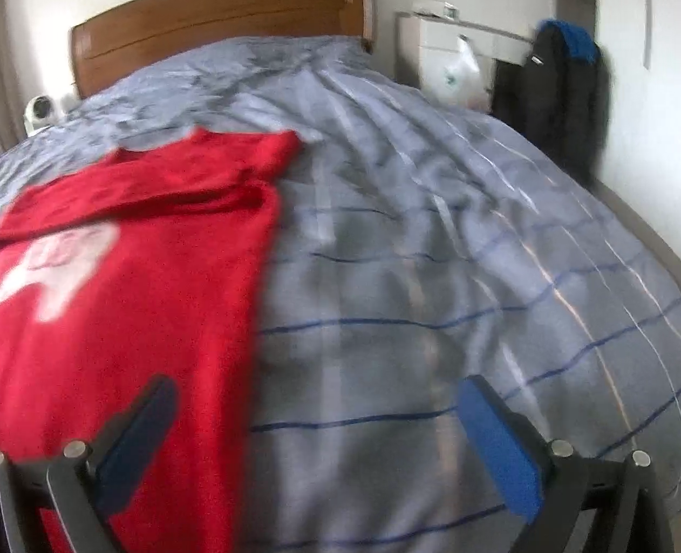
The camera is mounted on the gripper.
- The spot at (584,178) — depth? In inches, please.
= 55.8
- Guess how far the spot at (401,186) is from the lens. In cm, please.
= 27.3
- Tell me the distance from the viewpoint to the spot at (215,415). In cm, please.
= 11.9
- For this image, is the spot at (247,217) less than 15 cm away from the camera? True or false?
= False.
